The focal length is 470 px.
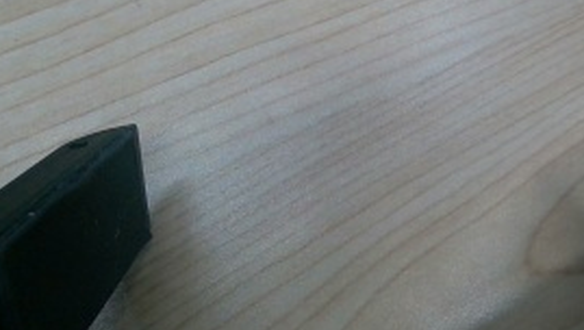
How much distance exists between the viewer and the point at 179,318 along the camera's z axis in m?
0.096

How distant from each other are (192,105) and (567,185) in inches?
3.41

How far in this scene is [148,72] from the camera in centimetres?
11.6

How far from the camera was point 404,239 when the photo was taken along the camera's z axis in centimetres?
9.7

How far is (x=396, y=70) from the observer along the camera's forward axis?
0.111m

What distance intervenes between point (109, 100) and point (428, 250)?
0.263ft

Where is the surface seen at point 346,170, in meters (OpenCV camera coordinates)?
(0.012, 0.001, 0.104)

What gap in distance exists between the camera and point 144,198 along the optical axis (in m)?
0.089

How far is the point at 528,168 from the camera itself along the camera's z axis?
10.1 centimetres

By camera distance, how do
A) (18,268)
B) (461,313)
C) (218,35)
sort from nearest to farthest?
(18,268)
(461,313)
(218,35)

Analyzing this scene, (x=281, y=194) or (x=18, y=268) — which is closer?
(x=18, y=268)

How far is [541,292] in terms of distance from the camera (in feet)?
0.301

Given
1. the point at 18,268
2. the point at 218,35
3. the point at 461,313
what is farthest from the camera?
the point at 218,35

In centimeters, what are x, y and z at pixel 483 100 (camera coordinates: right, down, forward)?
(4.5, -1.5, 10.7)

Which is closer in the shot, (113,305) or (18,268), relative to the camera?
(18,268)

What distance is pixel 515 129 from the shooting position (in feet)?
0.341

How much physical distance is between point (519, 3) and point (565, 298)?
73 millimetres

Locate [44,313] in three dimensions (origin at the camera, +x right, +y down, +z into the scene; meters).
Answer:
(-0.032, 0.019, 0.066)

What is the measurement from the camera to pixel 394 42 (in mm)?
114

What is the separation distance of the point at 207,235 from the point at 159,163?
0.020 meters

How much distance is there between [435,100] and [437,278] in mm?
41

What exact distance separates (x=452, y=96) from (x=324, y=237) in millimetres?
45

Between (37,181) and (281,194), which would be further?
(281,194)
